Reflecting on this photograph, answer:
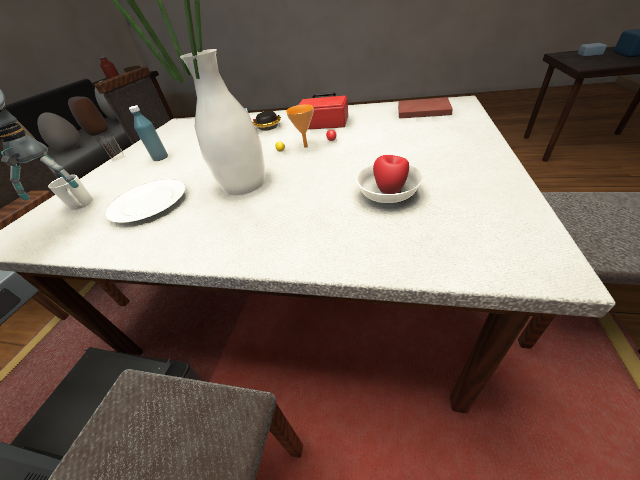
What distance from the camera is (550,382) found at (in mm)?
1075

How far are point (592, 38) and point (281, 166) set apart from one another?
416.9cm

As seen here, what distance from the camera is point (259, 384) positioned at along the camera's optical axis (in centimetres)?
121.2

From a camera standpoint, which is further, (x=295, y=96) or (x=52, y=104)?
(x=295, y=96)

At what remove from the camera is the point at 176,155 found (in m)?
1.271

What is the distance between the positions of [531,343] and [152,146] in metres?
1.782

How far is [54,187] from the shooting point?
94.3 cm

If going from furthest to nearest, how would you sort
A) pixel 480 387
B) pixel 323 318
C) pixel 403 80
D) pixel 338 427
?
pixel 403 80
pixel 323 318
pixel 338 427
pixel 480 387

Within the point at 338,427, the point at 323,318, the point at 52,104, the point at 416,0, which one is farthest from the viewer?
the point at 416,0

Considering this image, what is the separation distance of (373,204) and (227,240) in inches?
16.44

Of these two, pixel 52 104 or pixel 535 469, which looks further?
pixel 52 104

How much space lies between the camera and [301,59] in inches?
146.50

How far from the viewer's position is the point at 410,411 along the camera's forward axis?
3.491 feet

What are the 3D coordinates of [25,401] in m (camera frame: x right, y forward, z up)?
(-1.353, 1.292, -0.742)

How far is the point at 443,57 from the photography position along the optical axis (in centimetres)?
342.1

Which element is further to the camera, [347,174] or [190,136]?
[190,136]

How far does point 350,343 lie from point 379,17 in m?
3.699

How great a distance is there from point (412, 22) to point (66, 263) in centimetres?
399.2

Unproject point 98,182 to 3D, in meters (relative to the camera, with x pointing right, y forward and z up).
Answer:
(-0.914, 1.161, 0.237)

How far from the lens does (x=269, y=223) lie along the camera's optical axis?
797mm

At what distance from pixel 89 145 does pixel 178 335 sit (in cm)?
187.3

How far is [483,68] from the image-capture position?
11.218 ft

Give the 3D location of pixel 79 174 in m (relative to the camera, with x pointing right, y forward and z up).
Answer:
(-1.751, 2.048, 0.477)
